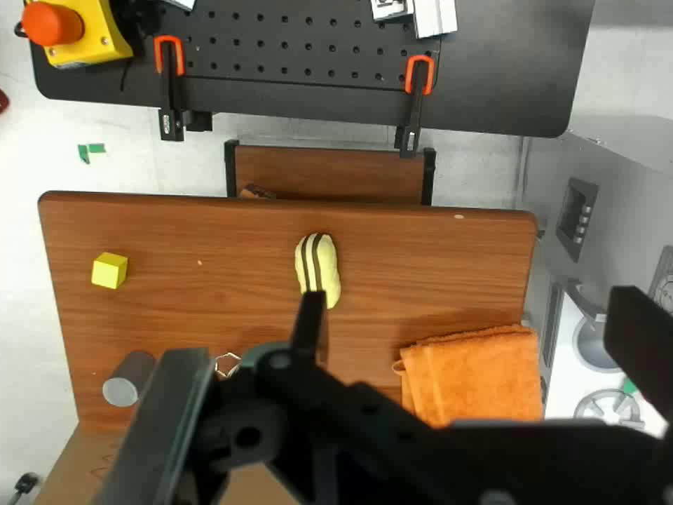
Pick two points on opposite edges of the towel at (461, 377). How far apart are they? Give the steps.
Real span ≈ 18.2 cm
Edges: (401, 383), (539, 371)
Span in pixels = √((539 − 401)² + (383 − 371)²) = 139 px
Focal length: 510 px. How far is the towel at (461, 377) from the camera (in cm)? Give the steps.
Distance from the camera = focal length × real span ÷ span in pixels = 510 × 18.2 ÷ 139 = 66.8 cm
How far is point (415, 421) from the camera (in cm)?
8.8
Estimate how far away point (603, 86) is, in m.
1.238
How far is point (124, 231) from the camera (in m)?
0.635
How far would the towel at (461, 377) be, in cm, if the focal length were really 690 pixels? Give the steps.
Distance from the camera = focal length × real span ÷ span in pixels = 690 × 18.2 ÷ 139 = 90.3 cm
